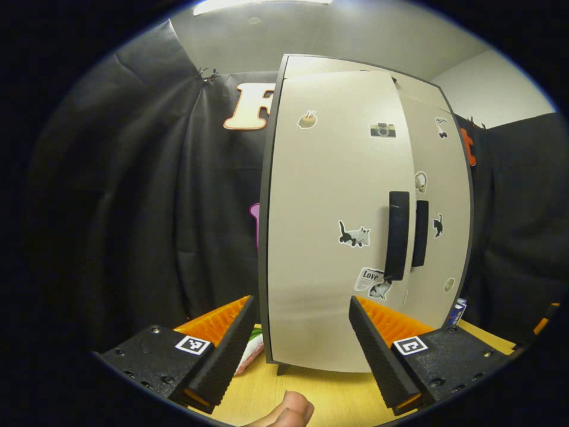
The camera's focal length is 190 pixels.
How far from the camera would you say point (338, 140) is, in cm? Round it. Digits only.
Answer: 30
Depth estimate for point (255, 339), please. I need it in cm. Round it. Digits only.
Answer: 48
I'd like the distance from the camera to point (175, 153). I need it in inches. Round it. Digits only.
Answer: 24
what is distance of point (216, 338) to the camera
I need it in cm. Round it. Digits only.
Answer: 8
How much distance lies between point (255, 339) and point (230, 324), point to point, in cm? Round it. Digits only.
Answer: 54
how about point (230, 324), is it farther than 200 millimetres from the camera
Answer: No.
